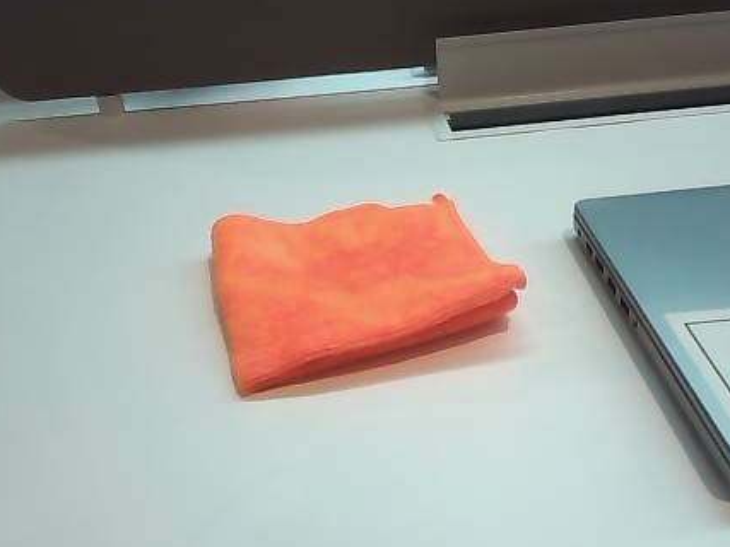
How far away does point [501, 31] sit from the point where this was shot (cm)? Round it.

75

distance from camera to point [633, 517] (cm)? Round it.

28

Estimate depth: point [631, 421]. Answer in cm. Round it.

33

What's the z-distance of point [334, 476] from the camera (cm)? Round it.

32

Tell me the distance between the camera and point [347, 371]. Answer in cm. Round it.

38

From this vantage point, how far off is point [182, 506] (cm)? Round it.

31

